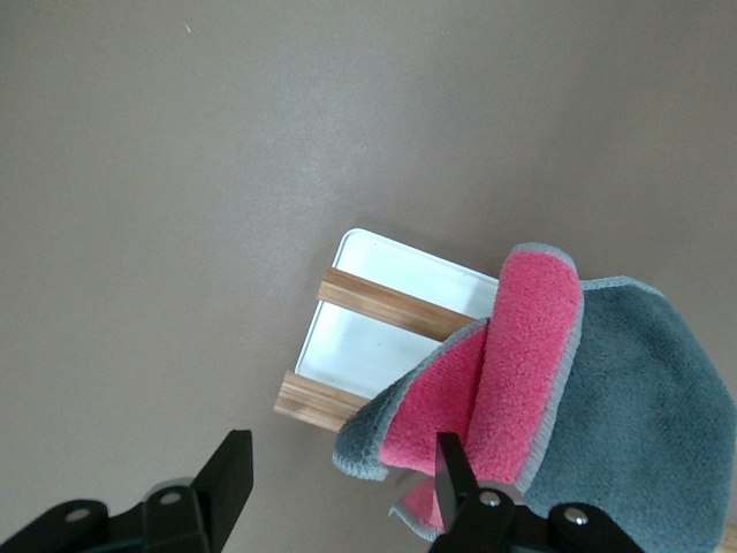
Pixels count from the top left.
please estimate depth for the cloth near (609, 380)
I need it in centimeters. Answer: 17.6
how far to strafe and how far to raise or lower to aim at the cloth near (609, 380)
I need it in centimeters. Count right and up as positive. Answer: [+10.4, +2.2]
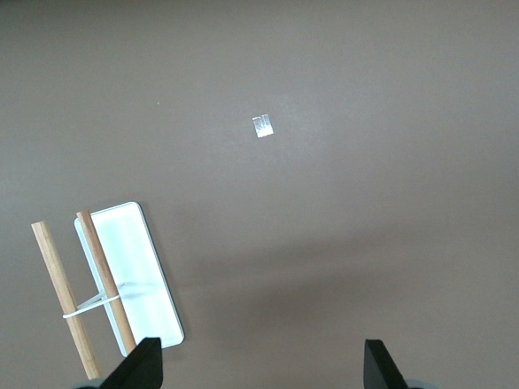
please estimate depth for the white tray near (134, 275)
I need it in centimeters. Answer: 53.4
